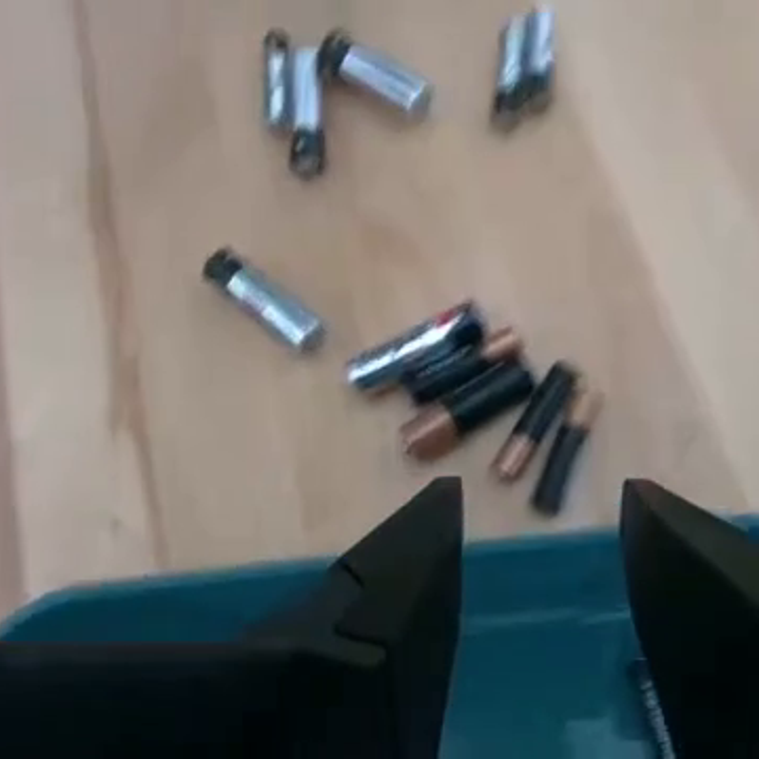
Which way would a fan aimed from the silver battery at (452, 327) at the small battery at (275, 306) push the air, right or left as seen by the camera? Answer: left
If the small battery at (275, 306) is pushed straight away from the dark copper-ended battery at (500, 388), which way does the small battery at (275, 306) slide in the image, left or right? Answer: left
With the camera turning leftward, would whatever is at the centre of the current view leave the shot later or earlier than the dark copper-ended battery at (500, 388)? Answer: later
